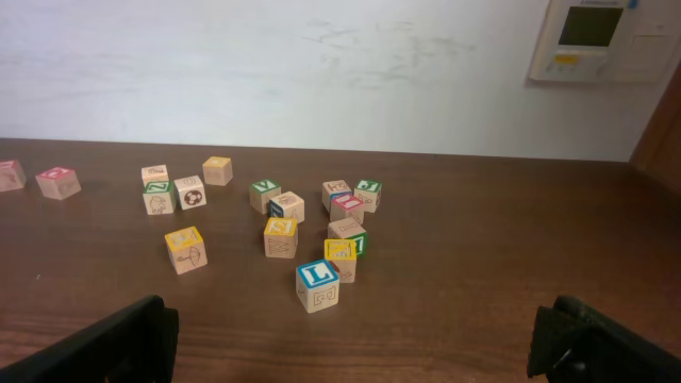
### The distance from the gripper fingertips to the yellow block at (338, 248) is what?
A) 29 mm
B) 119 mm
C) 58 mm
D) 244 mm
D)

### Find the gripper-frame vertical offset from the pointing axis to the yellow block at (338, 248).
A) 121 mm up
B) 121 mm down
B)

